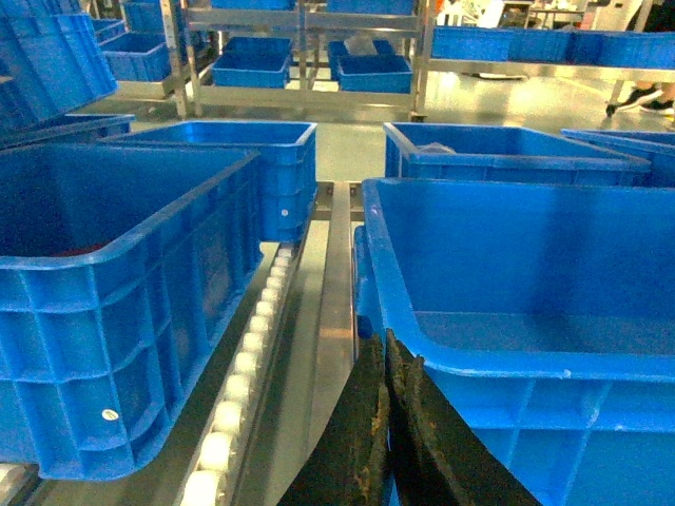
Does the crate near (x=117, y=274) lie beyond 4 inches of the camera?
yes
Quick one: depth of pixel (x=329, y=387)? Use inches. Answer in a sentence.
In this image, the depth of pixel (x=329, y=387) is roughly 13.2 inches.
Which has the larger depth value, pixel (x=284, y=236) or the roller rail near (x=248, y=369)? Answer in a sentence.
In terms of distance to the camera, between pixel (x=284, y=236) and the roller rail near (x=248, y=369) the larger belongs to pixel (x=284, y=236).
Need depth of pixel (x=310, y=195) from the camera. Use inches. Answer in a sentence.
The distance between the lens and pixel (x=310, y=195) is 35.5 inches.
How far is pixel (x=76, y=444) from me, looking through this camera? Use inches. Answer in a sentence.
The z-distance from the camera to pixel (x=76, y=444) is 10.6 inches.
How much distance separates the camera from pixel (x=105, y=231)? Use inches. Answer in a sentence.
Measured from the camera, pixel (x=105, y=231) is 25.9 inches away.
